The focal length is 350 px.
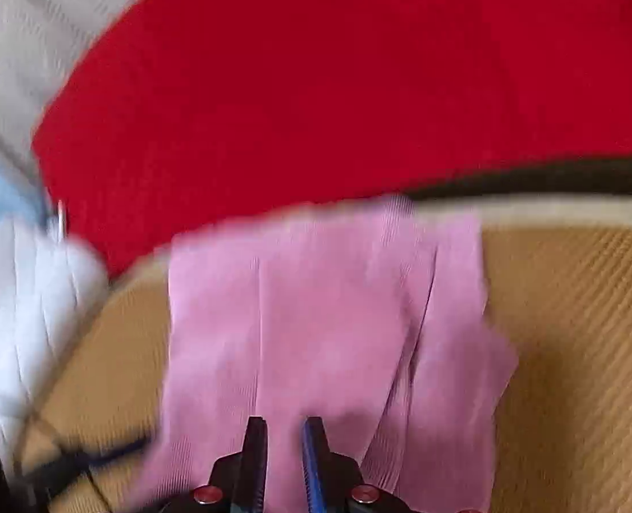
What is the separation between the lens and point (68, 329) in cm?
52.7

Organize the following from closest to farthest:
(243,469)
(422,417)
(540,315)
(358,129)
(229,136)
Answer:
(243,469)
(422,417)
(540,315)
(358,129)
(229,136)

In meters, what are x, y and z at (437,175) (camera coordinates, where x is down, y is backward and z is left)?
(-0.085, -0.332, -0.120)

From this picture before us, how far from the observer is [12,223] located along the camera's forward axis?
0.770 meters

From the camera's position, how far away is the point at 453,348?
0.526 feet

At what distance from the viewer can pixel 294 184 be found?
0.414 m

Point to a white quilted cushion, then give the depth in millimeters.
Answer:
[3,297], 610 millimeters

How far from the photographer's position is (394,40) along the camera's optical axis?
0.323 meters

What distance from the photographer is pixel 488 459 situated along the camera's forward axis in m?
0.122

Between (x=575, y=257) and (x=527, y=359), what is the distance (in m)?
0.084

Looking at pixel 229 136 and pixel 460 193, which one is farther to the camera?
pixel 229 136

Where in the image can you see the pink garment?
(329, 343)

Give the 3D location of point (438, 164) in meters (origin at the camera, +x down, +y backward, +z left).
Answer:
(-0.095, -0.329, -0.121)

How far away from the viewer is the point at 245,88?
42.5 centimetres

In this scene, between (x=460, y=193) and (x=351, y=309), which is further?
(x=460, y=193)

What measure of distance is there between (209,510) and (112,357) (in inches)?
14.48

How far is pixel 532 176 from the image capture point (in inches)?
10.86

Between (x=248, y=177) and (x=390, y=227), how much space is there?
0.909 feet

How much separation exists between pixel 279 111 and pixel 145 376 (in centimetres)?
33.6
